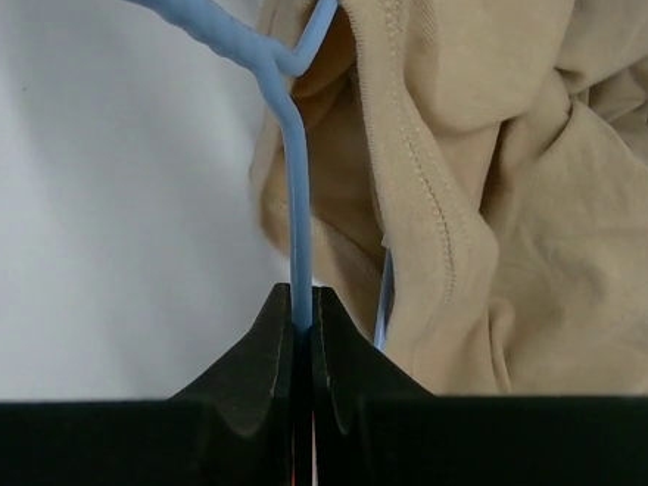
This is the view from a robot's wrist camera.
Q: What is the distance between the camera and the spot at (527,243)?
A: 215 mm
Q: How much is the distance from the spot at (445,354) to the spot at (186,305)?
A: 115 mm
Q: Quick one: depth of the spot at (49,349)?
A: 257 mm
